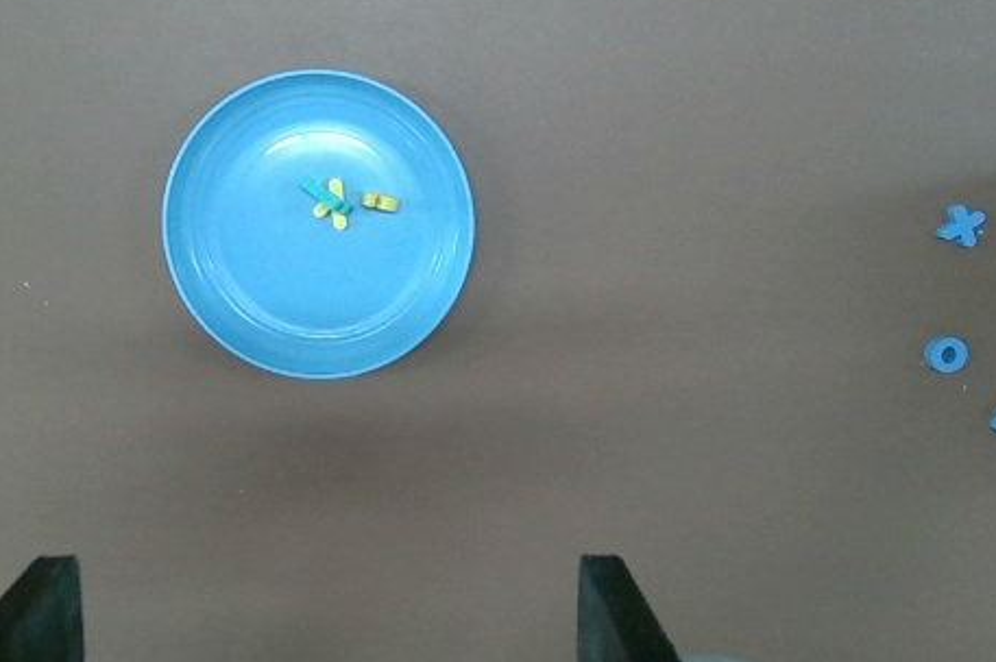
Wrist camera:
To be level with the blue plate at pixel column 319, row 301, the gripper must still advance 39.6cm.
Centering the tool tip on the blue plate at pixel column 319, row 301 calls for a sideways translation of 3.4cm left.
